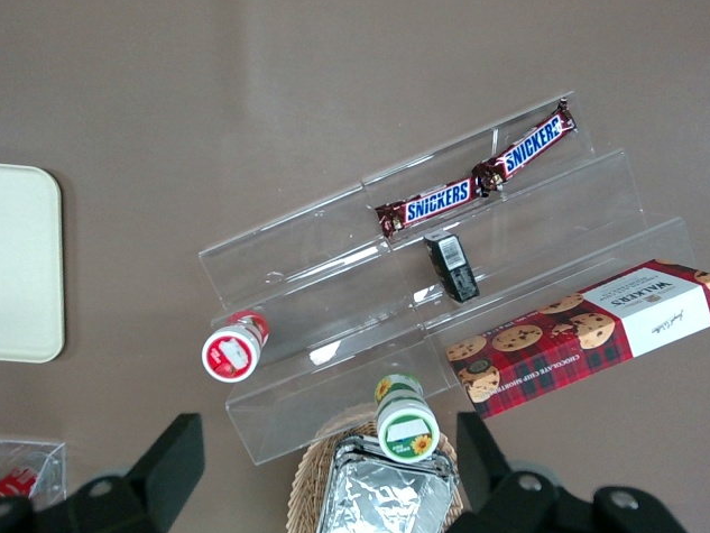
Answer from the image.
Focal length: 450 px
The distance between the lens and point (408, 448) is 35.7 cm.
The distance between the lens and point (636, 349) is 38.7 cm.
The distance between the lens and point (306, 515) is 57.9 cm.
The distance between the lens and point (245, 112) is 55.8 cm.
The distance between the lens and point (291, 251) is 57.9 cm.
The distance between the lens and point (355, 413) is 51.7 cm.
